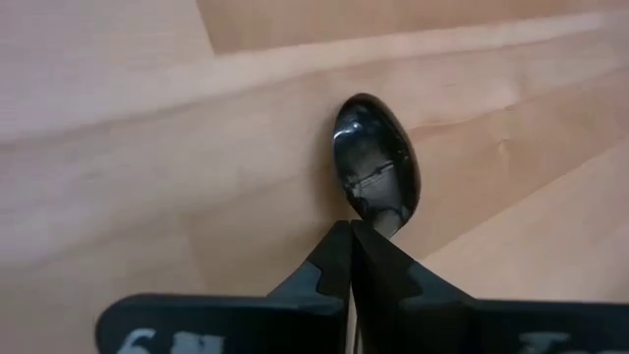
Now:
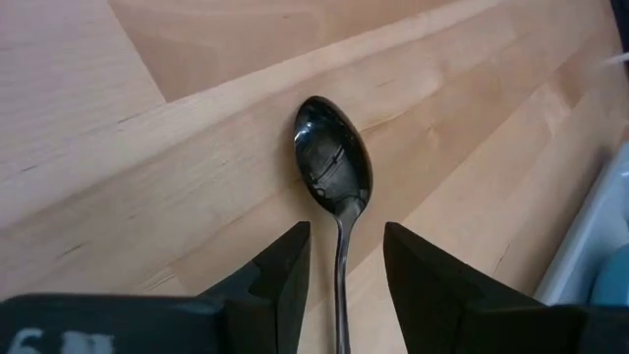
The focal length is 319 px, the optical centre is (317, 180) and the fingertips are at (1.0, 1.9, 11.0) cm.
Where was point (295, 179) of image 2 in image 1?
[330, 165]
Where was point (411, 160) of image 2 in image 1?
[473, 172]
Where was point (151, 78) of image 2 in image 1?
[205, 29]
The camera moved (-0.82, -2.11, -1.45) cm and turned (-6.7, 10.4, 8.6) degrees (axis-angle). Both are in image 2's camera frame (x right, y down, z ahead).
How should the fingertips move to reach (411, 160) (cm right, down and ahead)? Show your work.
Match in image 1: (473, 172)
Lens distortion: small
Without the rotation = (473, 172) rotated by (6.7, -10.4, -8.6) degrees = (403, 118)
Parallax in y = 118 - 160 = -42 px
Pixels from centre = 118 - 180 = -62 px
Depth = (focal length × move down - pixels from centre × move ahead) / parallax = (319 × (-2.11) - (-62) × (-1.45)) / (-42) = (-673.09 - 89.9) / (-42) = -762.99 / (-42) = 18.2 cm
Right of the camera = (x - centre x) × depth / focal length = (411 - 317) × 18.2 / 319 = 5.4 cm
Down from the camera = (y - centre y) × depth / focal length = (160 - 180) × 18.2 / 319 = -1.1 cm
From the fingertips = (right, down, depth) - fingertips = (5.4, -1.1, 18.2) - (1.0, 1.9, 11.0) = (4.4, -3.0, 7.2) cm
Is that point where the fingertips would close? no
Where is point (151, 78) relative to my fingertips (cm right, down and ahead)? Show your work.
Match in image 1: (205, 29)
Lens distortion: small
Without the rotation = (205, 29) rotated by (6.7, -10.4, -8.6) degrees = (95, -11)
Parallax in y = -11 - 78 = -89 px
Pixels from centre = -11 - 180 = -191 px
Depth = (focal length × move down - pixels from centre × move ahead) / parallax = (319 × (-2.11) - (-191) × (-1.45)) / (-89) = (-673.09 - 276.95) / (-89) = -950.04 / (-89) = 10.7 cm
Right of the camera = (x - centre x) × depth / focal length = (151 - 317) × 10.7 / 319 = -5.6 cm
Down from the camera = (y - centre y) × depth / focal length = (78 - 180) × 10.7 / 319 = -3.4 cm
From the fingertips = (right, down, depth) - fingertips = (-5.6, -3.4, 10.7) - (1.0, 1.9, 11.0) = (-6.6, -5.3, -0.3) cm
Is that point where the fingertips would close? no
